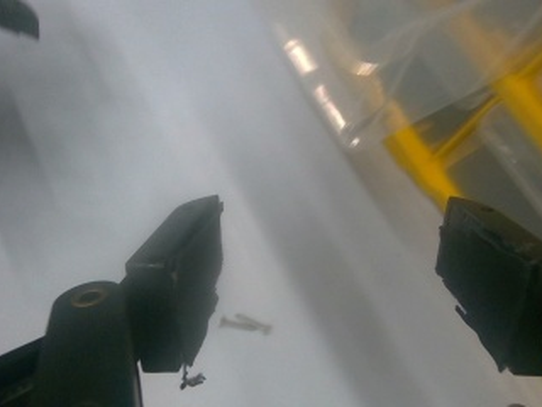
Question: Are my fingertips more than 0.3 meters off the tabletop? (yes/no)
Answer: No

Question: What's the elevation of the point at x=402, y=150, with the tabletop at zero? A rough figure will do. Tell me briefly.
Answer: The point at x=402, y=150 is 0.02 meters above the tabletop.

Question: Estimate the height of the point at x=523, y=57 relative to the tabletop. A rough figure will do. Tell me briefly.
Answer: Relative to the tabletop, the height of the point at x=523, y=57 is 0.13 meters.

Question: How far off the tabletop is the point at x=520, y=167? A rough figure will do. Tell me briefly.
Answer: The point at x=520, y=167 is 0.10 meters above the tabletop.

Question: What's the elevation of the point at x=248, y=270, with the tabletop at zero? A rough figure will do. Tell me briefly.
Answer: Relative to the tabletop, the height of the point at x=248, y=270 is 0.00 meters.

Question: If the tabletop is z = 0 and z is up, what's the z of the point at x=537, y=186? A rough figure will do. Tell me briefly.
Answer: The point at x=537, y=186 is 0.10 meters above the tabletop.

